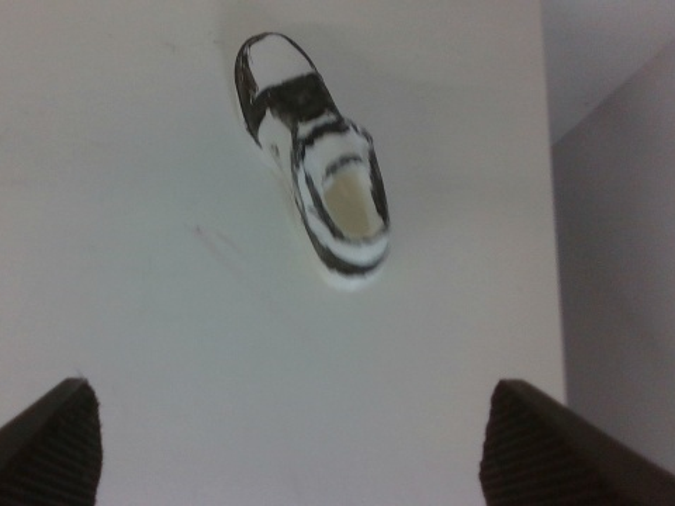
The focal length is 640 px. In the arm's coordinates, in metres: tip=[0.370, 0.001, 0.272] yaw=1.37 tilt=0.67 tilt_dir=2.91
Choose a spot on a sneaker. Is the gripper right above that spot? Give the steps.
Sneaker: pixel (318, 155)
Going straight down, the gripper lands at: (260, 446)
Error right in the picture ≈ 0.028 m
Error up in the picture ≈ 0.145 m
Picture right, in the arm's axes = (cos(yaw), sin(yaw)) = (cos(1.37), sin(1.37)) = (0.199, 0.980)
Picture up, in the arm's axes = (-sin(yaw), cos(yaw)) = (-0.980, 0.199)
Move = error right * picture right + error up * picture up = 0.028 * (0.199, 0.980) + 0.145 * (-0.980, 0.199) = (-0.137, 0.056) m
Target = tip + move = (0.370, 0.001) + (-0.137, 0.056) = (0.233, 0.057) m
Distance to move = sqrt((-0.137)^2 + 0.056^2) = 0.148 m
Lined up (within 0.02 m)? 0.148 >= 0.02, so no
